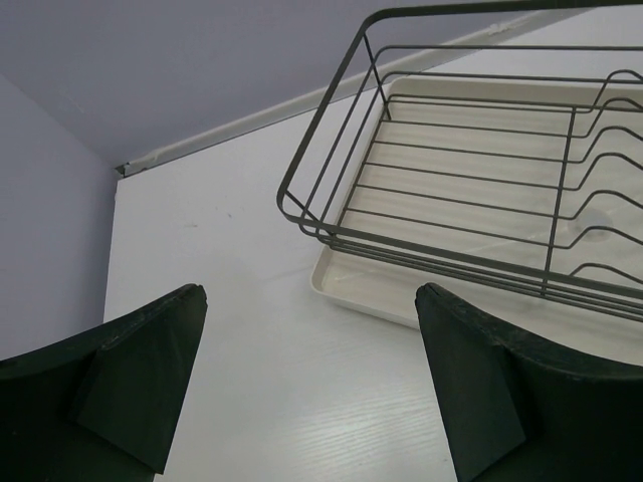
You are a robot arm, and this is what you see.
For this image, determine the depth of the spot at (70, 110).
Around 53.8 centimetres.
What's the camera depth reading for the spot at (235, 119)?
Depth: 60.0 centimetres.
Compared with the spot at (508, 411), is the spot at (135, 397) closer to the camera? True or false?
false
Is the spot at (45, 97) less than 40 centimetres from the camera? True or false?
false
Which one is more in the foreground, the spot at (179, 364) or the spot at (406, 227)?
The spot at (179, 364) is in front.
